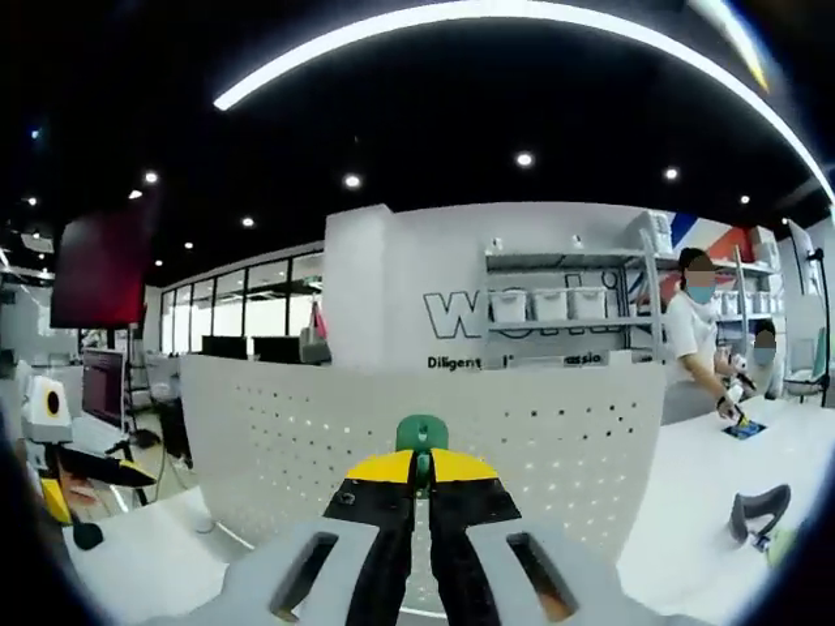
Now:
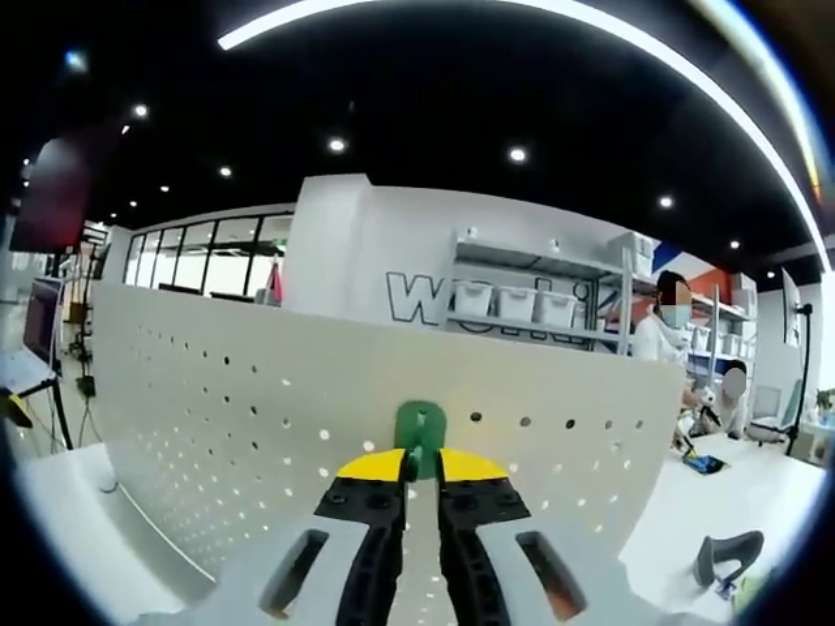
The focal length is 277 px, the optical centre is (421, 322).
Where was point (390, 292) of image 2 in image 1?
[430, 313]
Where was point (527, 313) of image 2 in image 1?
[563, 311]
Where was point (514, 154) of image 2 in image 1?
[521, 159]
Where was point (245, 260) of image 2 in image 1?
[282, 301]
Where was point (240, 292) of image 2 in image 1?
[283, 333]
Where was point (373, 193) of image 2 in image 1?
[396, 220]
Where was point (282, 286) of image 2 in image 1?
[325, 323]
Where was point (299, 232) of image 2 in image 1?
[331, 269]
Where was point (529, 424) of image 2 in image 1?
[563, 412]
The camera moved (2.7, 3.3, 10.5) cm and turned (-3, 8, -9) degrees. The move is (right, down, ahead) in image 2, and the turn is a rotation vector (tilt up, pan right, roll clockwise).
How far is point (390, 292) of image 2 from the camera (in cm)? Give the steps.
Same point in image 1: (430, 313)
Lens distortion: small
Corrected for the turn = (430, 313) rotated by (3, -8, 9) degrees = (394, 297)
Disparity in y = 297 - 292 = 5 px, too small to triangulate
Depth ≈ 262.5 cm
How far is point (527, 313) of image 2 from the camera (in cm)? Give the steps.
Same point in image 1: (563, 311)
Lens distortion: too large to triangulate
Depth ≈ 195.4 cm
